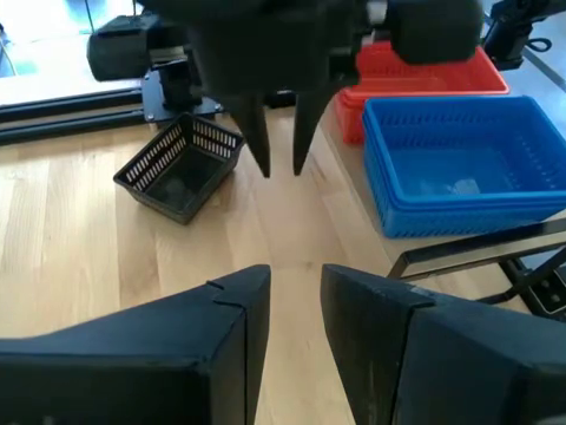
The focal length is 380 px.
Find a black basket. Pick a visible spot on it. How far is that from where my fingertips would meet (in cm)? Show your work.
Where the fingertips would meet: at (297, 282), depth ≈ 11.0 cm
Black basket: at (176, 171), depth ≈ 59.6 cm
Ahead = object depth - fingertip depth = 59.6 - 11.0 = 48.6 cm
Right of the fingertips ≈ -14.3 cm
Down from the fingertips ≈ -8.7 cm
Total distance = √(ahead² + right² + down²) = √(48.6² + (-14.3)² + (-8.7)²) = 51.4 cm
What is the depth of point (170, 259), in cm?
50.5
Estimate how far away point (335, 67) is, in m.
0.21
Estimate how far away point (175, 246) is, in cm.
51.7
